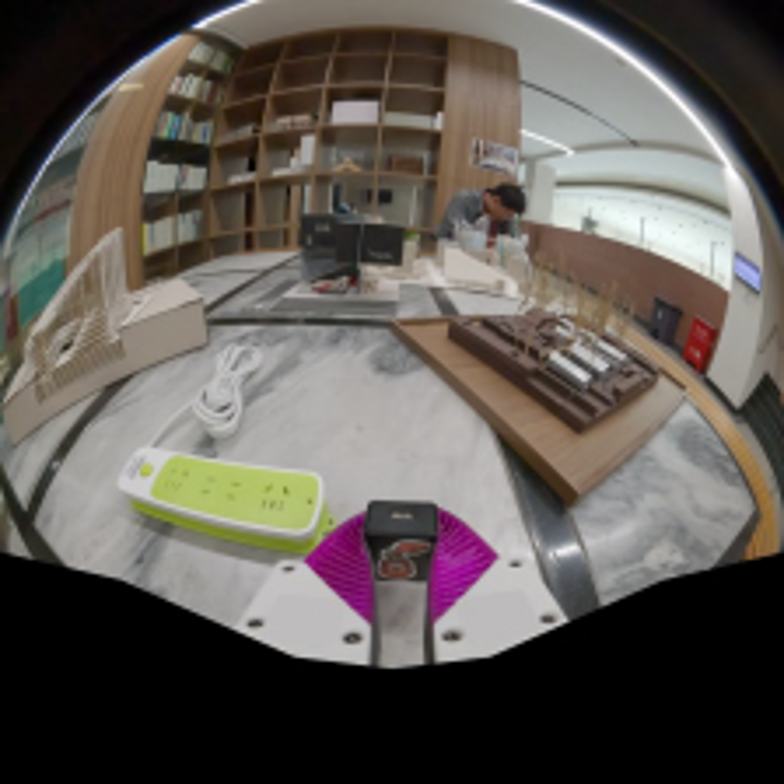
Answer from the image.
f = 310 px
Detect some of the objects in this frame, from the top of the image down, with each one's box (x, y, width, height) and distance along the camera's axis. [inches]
- black box: [301, 214, 56, 66], 30.4 in
- white architectural model: [444, 245, 74, 49], 40.5 in
- wooden board: [392, 318, 294, 186], 11.1 in
- green white power strip: [119, 448, 217, 105], 7.5 in

